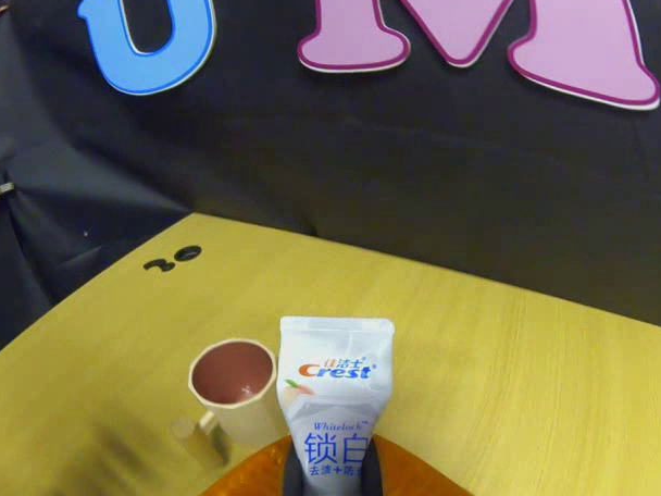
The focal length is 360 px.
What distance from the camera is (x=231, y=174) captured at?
1.886 ft

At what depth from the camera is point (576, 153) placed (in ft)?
0.975

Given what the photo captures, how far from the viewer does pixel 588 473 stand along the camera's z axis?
0.206 metres

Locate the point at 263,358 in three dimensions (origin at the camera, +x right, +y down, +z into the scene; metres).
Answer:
(-0.057, 0.105, 0.278)

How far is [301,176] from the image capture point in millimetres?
510

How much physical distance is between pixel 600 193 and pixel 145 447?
59.9 cm

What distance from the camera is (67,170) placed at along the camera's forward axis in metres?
0.671

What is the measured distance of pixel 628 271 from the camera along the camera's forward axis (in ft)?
1.122

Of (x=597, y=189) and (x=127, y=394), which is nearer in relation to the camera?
(x=597, y=189)

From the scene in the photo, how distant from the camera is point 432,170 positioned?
405 millimetres

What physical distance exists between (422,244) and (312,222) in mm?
186

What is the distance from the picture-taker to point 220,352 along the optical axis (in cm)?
28.0

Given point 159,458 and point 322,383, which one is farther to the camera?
point 159,458

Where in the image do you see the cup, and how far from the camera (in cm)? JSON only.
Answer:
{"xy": [233, 386], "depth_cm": 29.2}

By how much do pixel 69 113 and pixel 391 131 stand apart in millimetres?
706

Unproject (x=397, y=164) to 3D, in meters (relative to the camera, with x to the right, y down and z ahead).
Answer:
(0.083, -0.119, 0.422)

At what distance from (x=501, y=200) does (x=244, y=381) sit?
36.8cm

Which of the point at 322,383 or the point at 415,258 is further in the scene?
the point at 415,258

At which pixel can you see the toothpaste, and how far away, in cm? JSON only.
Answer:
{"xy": [335, 398], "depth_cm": 12.2}
